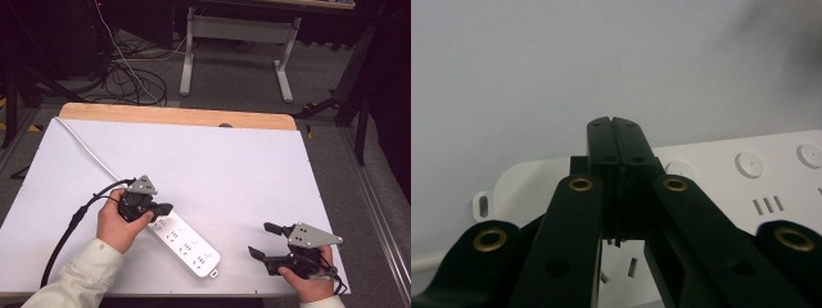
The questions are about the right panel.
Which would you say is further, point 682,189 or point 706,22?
point 706,22

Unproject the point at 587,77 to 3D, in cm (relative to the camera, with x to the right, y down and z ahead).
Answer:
(-2.1, -5.5, 19.9)

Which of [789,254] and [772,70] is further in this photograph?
[772,70]

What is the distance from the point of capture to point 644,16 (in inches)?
9.77

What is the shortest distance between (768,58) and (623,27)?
133mm

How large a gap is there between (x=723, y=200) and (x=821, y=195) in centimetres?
5.8

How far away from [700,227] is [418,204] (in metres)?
0.138

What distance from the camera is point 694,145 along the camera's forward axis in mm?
153

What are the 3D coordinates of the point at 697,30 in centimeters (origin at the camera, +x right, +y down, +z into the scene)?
(7.2, -11.1, 25.5)

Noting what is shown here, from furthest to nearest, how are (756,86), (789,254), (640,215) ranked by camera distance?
(756,86)
(640,215)
(789,254)

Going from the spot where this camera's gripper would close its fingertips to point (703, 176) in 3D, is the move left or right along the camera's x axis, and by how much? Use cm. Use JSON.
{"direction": "right", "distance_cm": 4.4}

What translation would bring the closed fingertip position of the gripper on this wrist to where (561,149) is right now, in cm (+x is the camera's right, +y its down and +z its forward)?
(-3.3, -0.5, 5.5)

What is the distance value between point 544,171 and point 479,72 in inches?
4.02

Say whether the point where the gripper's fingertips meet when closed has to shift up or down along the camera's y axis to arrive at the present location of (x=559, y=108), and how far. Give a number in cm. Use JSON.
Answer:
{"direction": "up", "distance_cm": 3.2}

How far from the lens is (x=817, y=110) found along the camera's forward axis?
0.787ft

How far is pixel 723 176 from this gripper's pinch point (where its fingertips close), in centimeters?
6.6

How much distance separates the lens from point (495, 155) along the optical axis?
155 mm

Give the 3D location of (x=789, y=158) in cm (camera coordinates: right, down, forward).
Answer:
(9.6, 0.3, 16.4)

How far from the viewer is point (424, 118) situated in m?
0.154

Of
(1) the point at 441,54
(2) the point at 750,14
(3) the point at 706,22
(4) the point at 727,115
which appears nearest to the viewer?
(1) the point at 441,54

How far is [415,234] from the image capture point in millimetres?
126

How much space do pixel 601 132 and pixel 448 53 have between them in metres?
0.150

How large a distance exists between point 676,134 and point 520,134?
0.102 meters

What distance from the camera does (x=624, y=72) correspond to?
0.210 m

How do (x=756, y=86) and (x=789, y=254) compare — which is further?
(x=756, y=86)

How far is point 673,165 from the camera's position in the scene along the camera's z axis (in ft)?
0.469

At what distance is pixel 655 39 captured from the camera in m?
0.236
